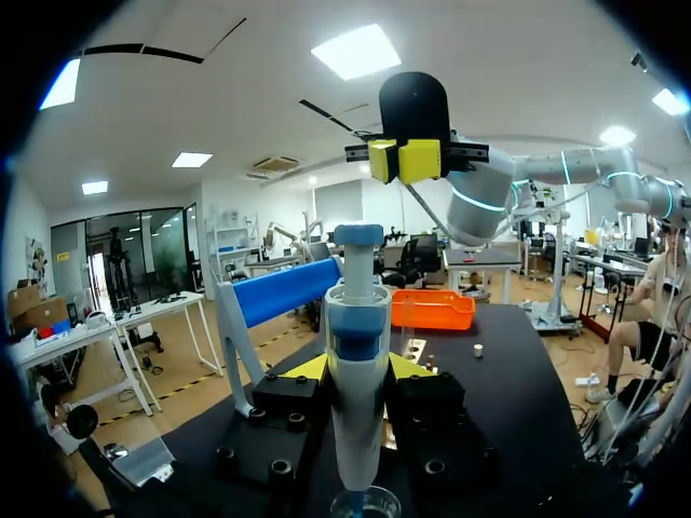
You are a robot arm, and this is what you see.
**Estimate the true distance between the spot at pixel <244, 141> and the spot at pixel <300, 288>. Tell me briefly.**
~3.4 metres

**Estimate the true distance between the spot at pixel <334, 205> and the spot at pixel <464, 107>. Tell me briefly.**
~4.5 metres

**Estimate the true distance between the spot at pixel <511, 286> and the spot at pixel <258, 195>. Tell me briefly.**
~5.9 metres

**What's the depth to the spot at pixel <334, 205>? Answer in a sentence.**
That's 6.2 metres.

